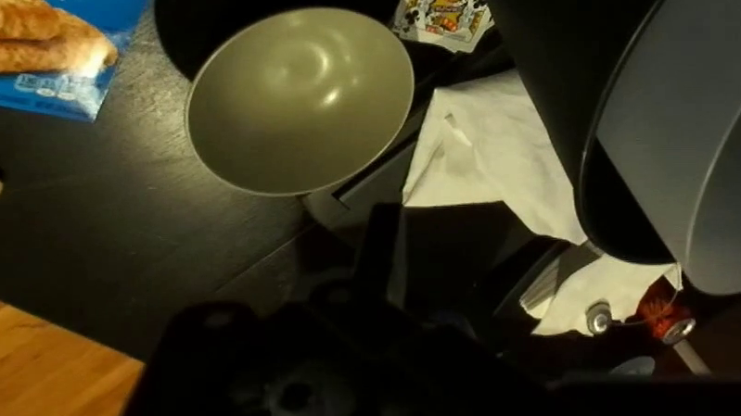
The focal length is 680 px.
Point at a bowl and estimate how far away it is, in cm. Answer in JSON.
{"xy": [299, 101], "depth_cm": 54.0}
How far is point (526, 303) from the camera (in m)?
0.91
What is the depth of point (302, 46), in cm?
50.7
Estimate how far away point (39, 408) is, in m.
1.75
